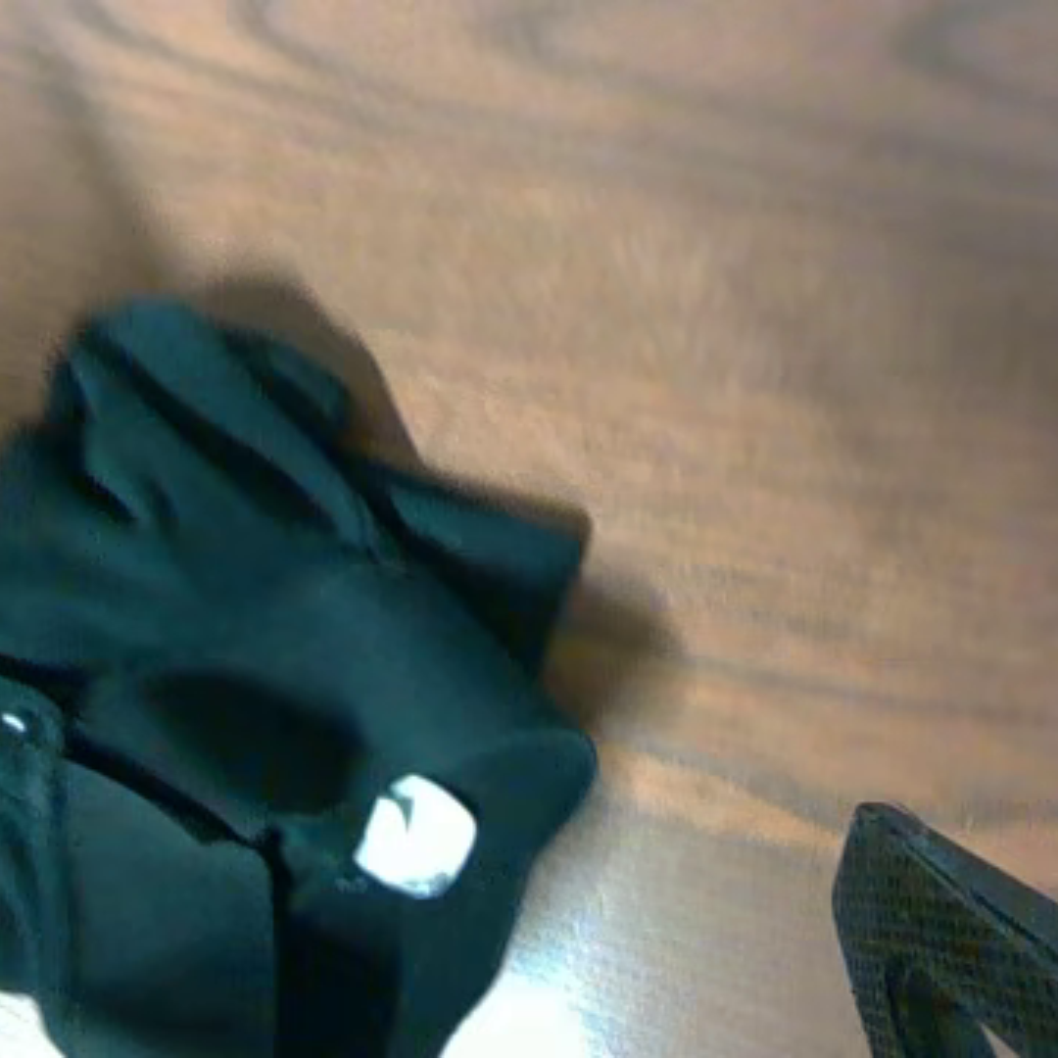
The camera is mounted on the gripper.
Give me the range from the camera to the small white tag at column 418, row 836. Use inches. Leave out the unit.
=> 10.4
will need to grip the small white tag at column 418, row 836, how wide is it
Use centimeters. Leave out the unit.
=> 2.9
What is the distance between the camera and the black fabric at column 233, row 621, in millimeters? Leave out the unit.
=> 292
